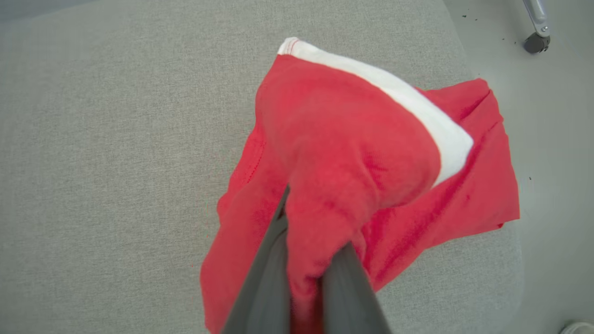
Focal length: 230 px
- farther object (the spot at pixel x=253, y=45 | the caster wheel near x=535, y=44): caster wheel near x=535, y=44
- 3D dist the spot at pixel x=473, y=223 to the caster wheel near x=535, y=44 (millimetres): 986
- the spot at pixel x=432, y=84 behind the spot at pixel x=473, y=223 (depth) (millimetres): 44
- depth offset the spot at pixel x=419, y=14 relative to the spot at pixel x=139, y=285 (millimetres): 65
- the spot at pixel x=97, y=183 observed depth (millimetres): 234
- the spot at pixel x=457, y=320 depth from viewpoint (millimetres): 222
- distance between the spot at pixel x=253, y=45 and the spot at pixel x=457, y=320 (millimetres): 364
